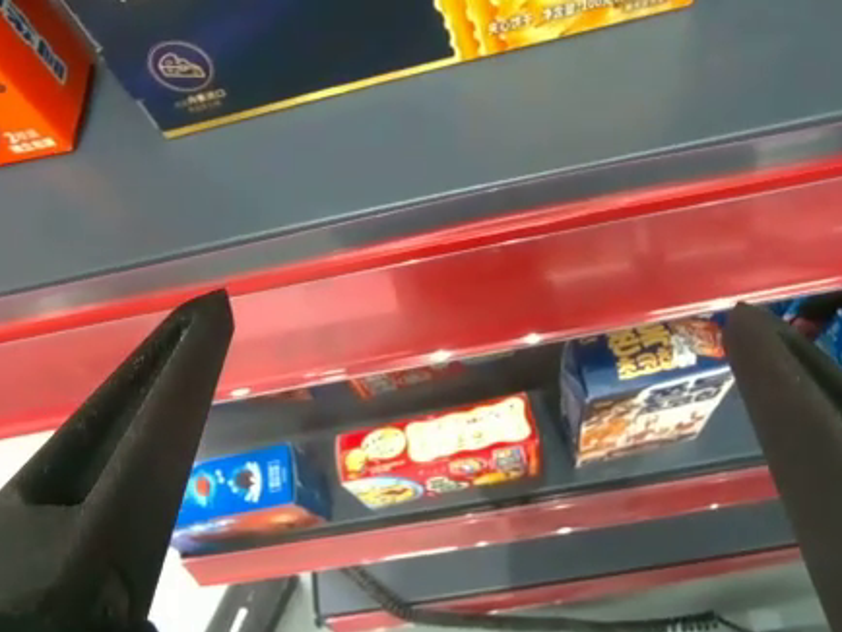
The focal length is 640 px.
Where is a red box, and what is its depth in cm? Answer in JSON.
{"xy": [423, 456], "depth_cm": 45.1}
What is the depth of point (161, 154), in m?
0.18
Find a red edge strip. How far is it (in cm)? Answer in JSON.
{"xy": [635, 505], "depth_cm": 51.6}
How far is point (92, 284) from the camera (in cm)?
16.8
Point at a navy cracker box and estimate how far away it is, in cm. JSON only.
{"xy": [218, 61], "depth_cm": 16.4}
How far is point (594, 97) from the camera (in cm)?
16.4
